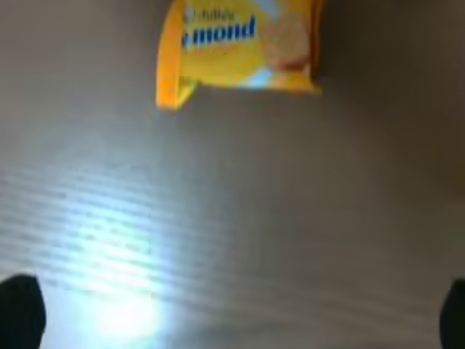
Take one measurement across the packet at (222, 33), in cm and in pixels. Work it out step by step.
Physical size ≈ 6.9 cm
Edges: (161, 38), (317, 26)
Size in pixels = √((317 − 161)² + (38 − 26)²) = 156 px
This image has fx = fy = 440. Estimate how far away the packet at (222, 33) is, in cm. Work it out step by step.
Distance = focal length × physical size ÷ size in pixels = 440 × 6.9 ÷ 156 = 19.5 cm
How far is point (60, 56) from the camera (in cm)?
20.3
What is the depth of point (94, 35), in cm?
20.3
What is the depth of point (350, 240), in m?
0.233
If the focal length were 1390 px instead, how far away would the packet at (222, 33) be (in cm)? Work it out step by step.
Distance = focal length × physical size ÷ size in pixels = 1390 × 6.9 ÷ 156 = 61.5 cm
